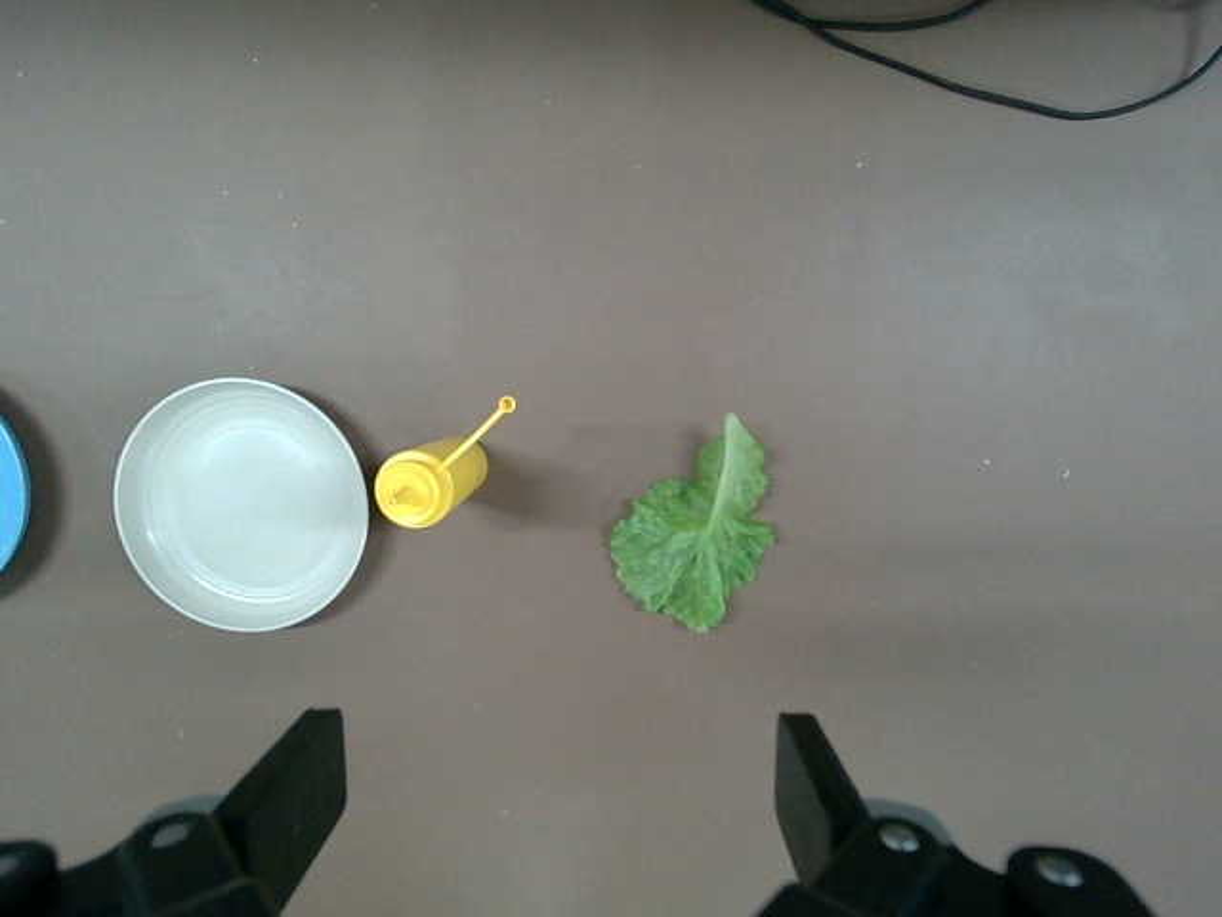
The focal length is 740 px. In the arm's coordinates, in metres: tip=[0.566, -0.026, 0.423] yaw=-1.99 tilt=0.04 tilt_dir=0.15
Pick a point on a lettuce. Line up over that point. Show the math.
Lettuce: pixel (697, 537)
Where the gripper would land: (607, 491)
Offset right in the image ≈ 0.069 m
Offset up in the image ≈ -0.034 m
Image right, in the arm's axes = (cos(yaw), sin(yaw)) = (cos(-1.99), sin(-1.99)) = (-0.407, -0.913)
Image up, in the arm's axes = (-sin(yaw), cos(yaw)) = (0.913, -0.407)
Move = offset right × image right + offset up × image up = 0.069 × (-0.407, -0.913) + (-0.034) × (0.913, -0.407) = (-0.059, -0.049) m
Goal = tip + move = (0.566, -0.026) + (-0.059, -0.049) = (0.507, -0.075) m
Distance to move = √((-0.059)² + (-0.049)²) = 0.077 m
Already lined up (within 0.02 m)? 0.077 ≥ 0.02, so no
